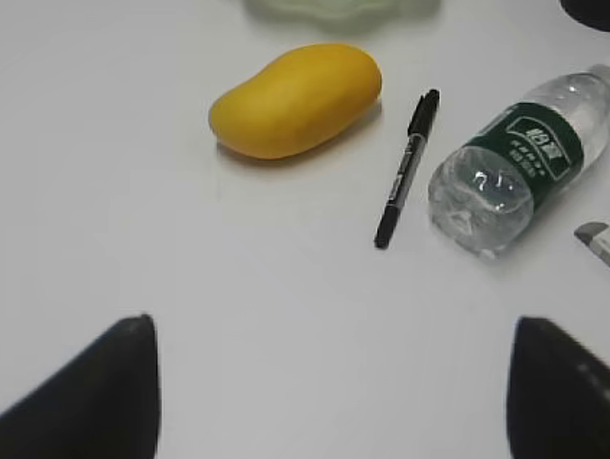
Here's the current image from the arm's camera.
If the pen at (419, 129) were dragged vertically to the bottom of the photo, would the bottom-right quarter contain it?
yes
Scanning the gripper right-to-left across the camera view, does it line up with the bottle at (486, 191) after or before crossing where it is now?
before
